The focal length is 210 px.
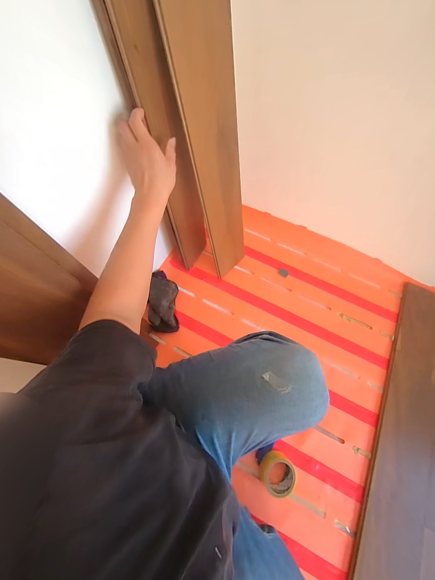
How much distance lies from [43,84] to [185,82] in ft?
0.794

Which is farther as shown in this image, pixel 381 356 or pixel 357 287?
pixel 357 287

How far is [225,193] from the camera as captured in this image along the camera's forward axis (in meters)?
0.620

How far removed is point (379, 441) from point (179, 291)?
846 millimetres

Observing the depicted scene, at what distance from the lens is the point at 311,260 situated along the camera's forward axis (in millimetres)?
955

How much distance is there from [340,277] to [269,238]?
1.196ft

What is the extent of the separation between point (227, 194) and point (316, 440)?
83.4 cm

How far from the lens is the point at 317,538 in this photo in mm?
601

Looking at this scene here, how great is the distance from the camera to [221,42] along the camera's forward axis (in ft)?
1.305

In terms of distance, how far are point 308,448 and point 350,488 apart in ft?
0.470

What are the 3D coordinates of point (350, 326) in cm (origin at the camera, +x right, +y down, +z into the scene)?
(52.8, 14.7, 84.4)

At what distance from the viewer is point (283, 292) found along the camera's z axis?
88.4 centimetres

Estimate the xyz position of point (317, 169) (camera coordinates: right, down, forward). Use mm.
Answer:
(386, -465, 818)

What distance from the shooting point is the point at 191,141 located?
46.5cm

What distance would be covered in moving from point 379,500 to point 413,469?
0.148 m

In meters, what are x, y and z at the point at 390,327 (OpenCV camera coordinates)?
(0.685, 0.148, 0.841)

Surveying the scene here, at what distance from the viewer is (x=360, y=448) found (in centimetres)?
67.6

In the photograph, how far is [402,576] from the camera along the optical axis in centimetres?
56.5

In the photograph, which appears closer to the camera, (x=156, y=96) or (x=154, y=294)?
(x=156, y=96)

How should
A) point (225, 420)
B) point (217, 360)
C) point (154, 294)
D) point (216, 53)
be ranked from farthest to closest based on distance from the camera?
1. point (154, 294)
2. point (216, 53)
3. point (217, 360)
4. point (225, 420)

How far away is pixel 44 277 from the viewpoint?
1.031 feet

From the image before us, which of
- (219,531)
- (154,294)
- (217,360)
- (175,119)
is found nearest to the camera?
(219,531)

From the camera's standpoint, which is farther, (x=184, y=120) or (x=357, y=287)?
(x=357, y=287)
